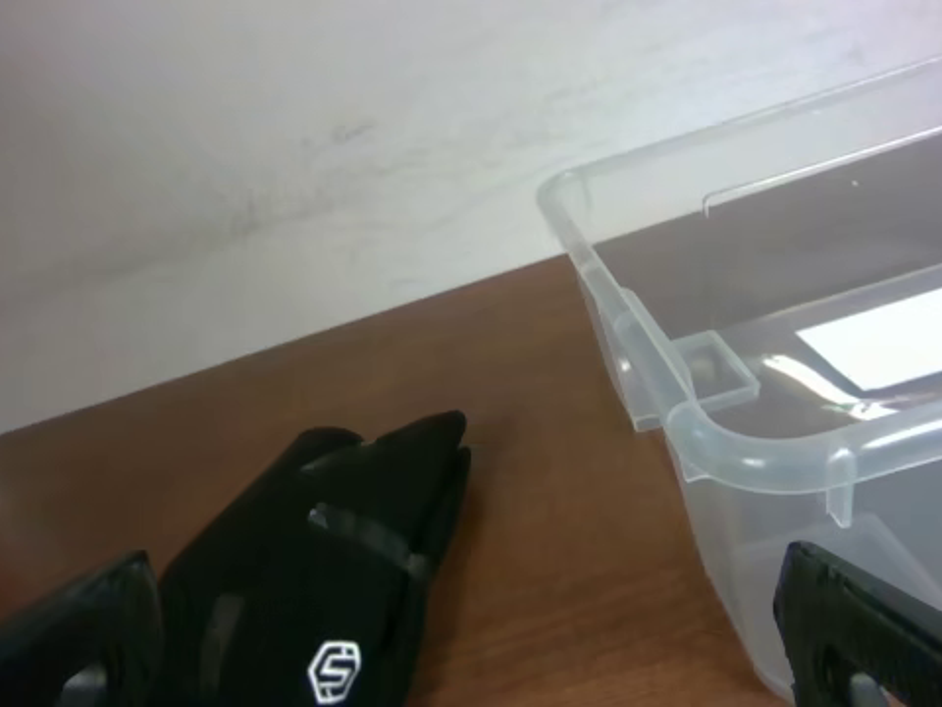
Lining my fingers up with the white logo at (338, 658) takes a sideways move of 5.2cm to the left.
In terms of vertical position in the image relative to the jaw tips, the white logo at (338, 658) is further down.
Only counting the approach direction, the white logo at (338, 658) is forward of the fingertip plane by 10.0cm.
